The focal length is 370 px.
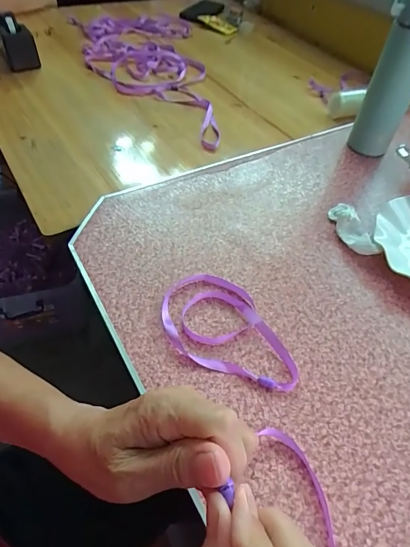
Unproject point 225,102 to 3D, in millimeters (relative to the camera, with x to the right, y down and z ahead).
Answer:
(41, -342, 737)

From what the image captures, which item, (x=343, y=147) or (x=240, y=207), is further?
(x=343, y=147)

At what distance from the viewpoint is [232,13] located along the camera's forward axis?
978mm

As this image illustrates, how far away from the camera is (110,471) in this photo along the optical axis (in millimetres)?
198

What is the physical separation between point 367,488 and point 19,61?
0.948 m

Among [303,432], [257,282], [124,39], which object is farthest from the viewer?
[124,39]

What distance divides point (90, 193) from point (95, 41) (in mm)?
609

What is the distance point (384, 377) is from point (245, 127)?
1.780ft

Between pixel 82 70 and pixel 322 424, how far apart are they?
2.790 feet

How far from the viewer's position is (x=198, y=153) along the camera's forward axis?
636mm

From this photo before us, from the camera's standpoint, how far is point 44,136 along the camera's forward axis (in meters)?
0.639

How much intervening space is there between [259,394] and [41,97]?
72.5 centimetres

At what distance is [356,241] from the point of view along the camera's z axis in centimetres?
45.7

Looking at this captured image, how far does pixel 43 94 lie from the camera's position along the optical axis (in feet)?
2.473

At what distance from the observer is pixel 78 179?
1.892ft

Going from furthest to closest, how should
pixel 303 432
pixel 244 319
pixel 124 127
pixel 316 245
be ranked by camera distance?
pixel 124 127 > pixel 316 245 > pixel 244 319 > pixel 303 432

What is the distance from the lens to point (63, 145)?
2.085 ft

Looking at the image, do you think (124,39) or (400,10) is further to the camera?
(124,39)

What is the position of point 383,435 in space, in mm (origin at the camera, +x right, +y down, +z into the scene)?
(157, 142, 324)

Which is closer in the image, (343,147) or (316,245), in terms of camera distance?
(316,245)

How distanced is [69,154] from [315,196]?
0.407m

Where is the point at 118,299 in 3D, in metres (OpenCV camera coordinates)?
(-0.094, 0.028, 0.398)

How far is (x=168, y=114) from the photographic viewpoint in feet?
2.333
